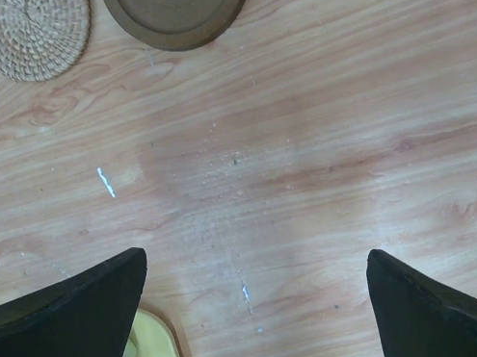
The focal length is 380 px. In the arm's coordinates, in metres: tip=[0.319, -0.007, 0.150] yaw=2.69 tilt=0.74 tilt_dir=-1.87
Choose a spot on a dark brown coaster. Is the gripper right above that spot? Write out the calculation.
Dark brown coaster: pixel (173, 15)
Spot straight below the gripper: (286, 212)
Gap right in the picture: about -0.079 m
Gap up in the picture: about 0.140 m
Picture right, in the arm's axes = (cos(yaw), sin(yaw)) = (cos(2.69), sin(2.69)) = (-0.900, 0.436)
Picture up, in the arm's axes = (-sin(yaw), cos(yaw)) = (-0.436, -0.900)
Move = gap right * picture right + gap up * picture up = -0.079 * (-0.900, 0.436) + 0.140 * (-0.436, -0.900) = (0.010, -0.160) m
Target = tip + move = (0.319, -0.007) + (0.010, -0.160) = (0.329, -0.167) m
Distance to move = sqrt(0.010^2 + (-0.160)^2) = 0.160 m
Lined up (within 0.02 m)? 0.160 >= 0.02, so no
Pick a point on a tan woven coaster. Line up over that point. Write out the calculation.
Tan woven coaster: pixel (30, 24)
Spot straight below the gripper: (286, 212)
Gap right in the picture: about -0.194 m
Gap up in the picture: about 0.141 m
Picture right, in the arm's axes = (cos(yaw), sin(yaw)) = (cos(2.69), sin(2.69)) = (-0.900, 0.436)
Picture up, in the arm's axes = (-sin(yaw), cos(yaw)) = (-0.436, -0.900)
Move = gap right * picture right + gap up * picture up = -0.194 * (-0.900, 0.436) + 0.141 * (-0.436, -0.900) = (0.113, -0.211) m
Target = tip + move = (0.319, -0.007) + (0.113, -0.211) = (0.432, -0.218) m
Distance to move = sqrt(0.113^2 + (-0.211)^2) = 0.239 m
Already lined up (within 0.02 m)? 0.239 >= 0.02, so no
